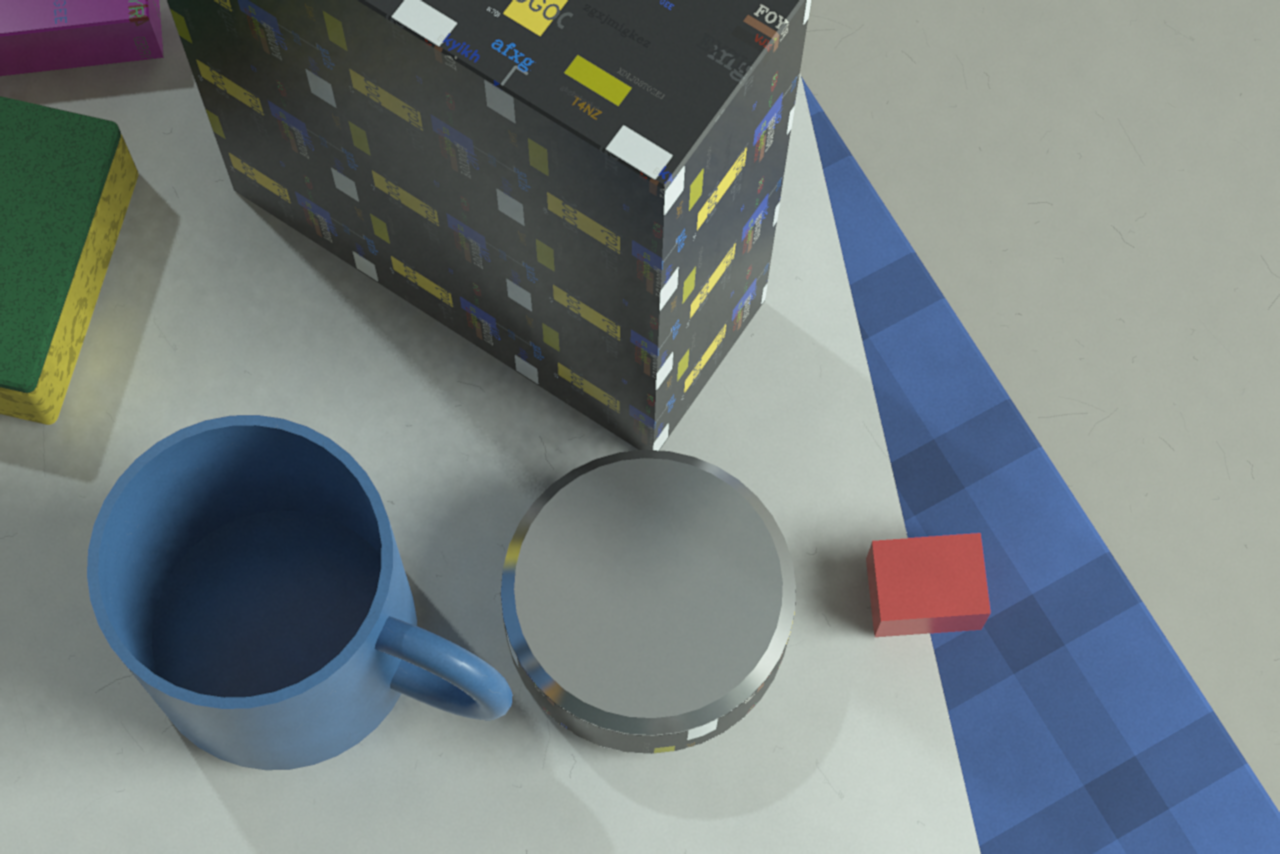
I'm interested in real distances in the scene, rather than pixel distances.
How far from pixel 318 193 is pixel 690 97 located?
0.190 m

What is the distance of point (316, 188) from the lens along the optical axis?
72.5 cm

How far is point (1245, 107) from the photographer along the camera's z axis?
5.597ft

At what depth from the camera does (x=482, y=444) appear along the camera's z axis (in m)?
0.754

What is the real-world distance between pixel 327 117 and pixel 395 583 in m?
0.127

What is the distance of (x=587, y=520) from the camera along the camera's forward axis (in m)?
0.710

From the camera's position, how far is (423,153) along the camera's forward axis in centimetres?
64.2

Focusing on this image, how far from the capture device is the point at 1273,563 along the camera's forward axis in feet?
5.248

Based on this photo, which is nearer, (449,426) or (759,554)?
(759,554)

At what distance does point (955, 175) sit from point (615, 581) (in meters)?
1.032

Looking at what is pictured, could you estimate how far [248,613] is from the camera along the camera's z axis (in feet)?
2.400

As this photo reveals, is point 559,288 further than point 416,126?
Yes

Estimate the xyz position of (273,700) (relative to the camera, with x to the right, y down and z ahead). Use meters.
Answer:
(-0.096, 0.072, 0.642)

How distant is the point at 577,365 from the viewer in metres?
0.717

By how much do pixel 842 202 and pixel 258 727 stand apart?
255 mm

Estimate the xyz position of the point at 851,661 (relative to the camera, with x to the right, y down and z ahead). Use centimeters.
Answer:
(6.3, 7.0, 73.3)

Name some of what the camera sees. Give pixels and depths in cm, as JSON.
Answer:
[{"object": "can", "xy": [647, 601], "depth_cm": 70.2}]

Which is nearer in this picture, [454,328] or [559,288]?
[559,288]
